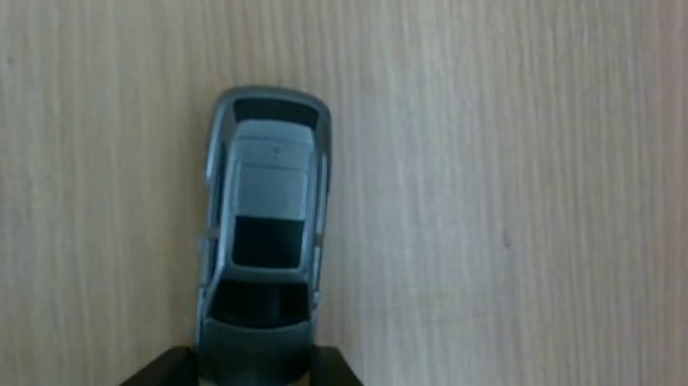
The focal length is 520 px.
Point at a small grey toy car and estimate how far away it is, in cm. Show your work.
Location: (266, 229)
Edges: (204, 236), (320, 243)
Apparent size = sqrt((320 - 204)^2 + (243 - 236)^2) = 116 px
True size: about 2.4 cm
Depth = focal length * true size / apparent size = 520 * 2.4 / 116 = 10.8 cm
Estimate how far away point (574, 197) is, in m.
0.144
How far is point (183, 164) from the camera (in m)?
0.121
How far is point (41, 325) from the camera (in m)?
0.117
